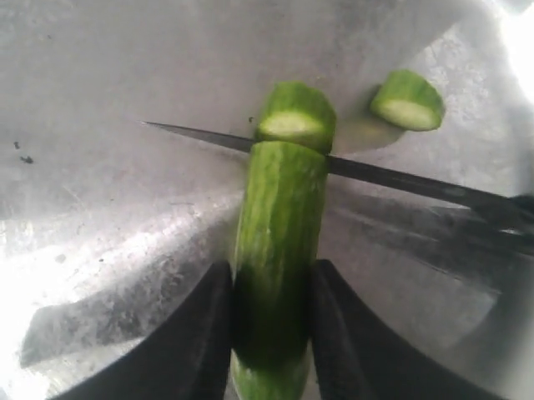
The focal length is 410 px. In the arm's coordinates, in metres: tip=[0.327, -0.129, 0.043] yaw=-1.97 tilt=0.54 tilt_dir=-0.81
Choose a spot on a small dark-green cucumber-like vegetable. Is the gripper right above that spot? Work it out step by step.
Small dark-green cucumber-like vegetable: at (279, 251)
Where the gripper would land: (271, 291)
Offset right in the image ≈ -0.002 m
Offset up in the image ≈ 0.011 m
Image right, in the arm's axes = (cos(yaw), sin(yaw)) = (cos(-1.97), sin(-1.97)) = (-0.389, -0.921)
Image up, in the arm's axes = (-sin(yaw), cos(yaw)) = (0.921, -0.389)
Move = offset right × image right + offset up × image up = -0.002 × (-0.389, -0.921) + 0.011 × (0.921, -0.389) = (0.011, -0.002) m
Target = tip + move = (0.327, -0.129) + (0.011, -0.002) = (0.338, -0.131) m
Distance to move = √(0.011² + (-0.002)²) = 0.011 m
Lined up (within 0.02 m)? 0.011 < 0.02, so yes
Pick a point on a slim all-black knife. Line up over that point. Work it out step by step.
Slim all-black knife: at (384, 177)
Where the gripper would land: (271, 291)
Offset right in the image ≈ 0.047 m
Offset up in the image ≈ 0.037 m
Image right, in the arm's axes = (cos(yaw), sin(yaw)) = (cos(-1.97), sin(-1.97)) = (-0.389, -0.921)
Image up, in the arm's axes = (-sin(yaw), cos(yaw)) = (0.921, -0.389)
Move = offset right × image right + offset up × image up = 0.047 × (-0.389, -0.921) + 0.037 × (0.921, -0.389) = (0.016, -0.058) m
Target = tip + move = (0.327, -0.129) + (0.016, -0.058) = (0.343, -0.187) m
Distance to move = √(0.016² + (-0.058)²) = 0.060 m
Lined up before the move (within 0.02 m)? 0.060 ≥ 0.02, so no
